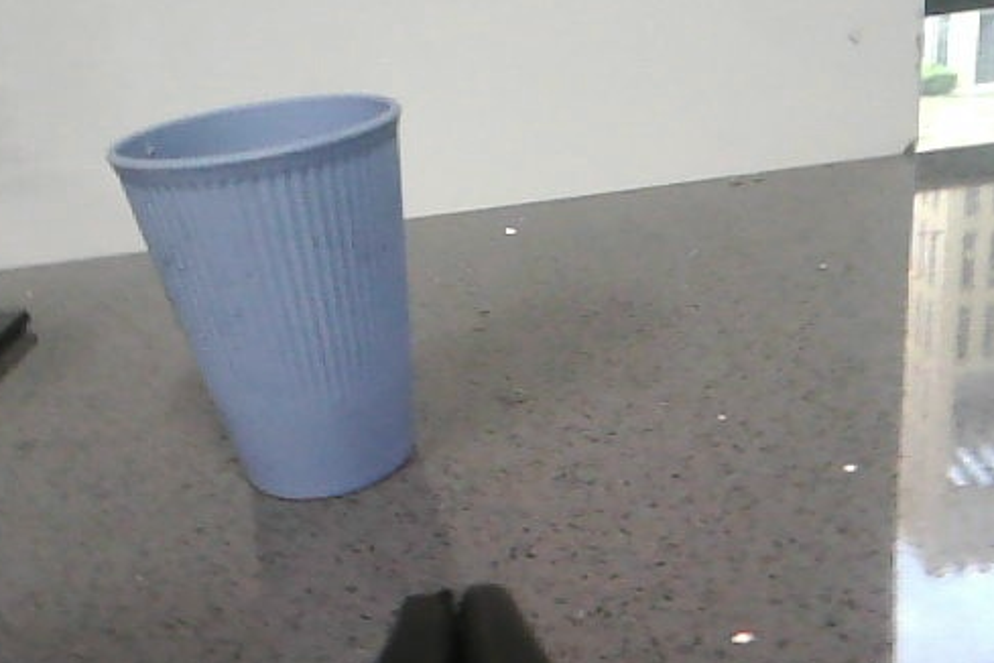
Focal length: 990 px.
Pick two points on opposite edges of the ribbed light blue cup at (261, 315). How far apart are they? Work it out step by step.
Real span ≈ 12.3 cm
Endpoints: (252, 105), (270, 493)
Span in the image = √((270 - 252)² + (493 - 105)²) = 388 px
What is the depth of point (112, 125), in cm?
55.5
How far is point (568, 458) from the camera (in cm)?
30.6
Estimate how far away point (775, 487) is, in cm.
27.6
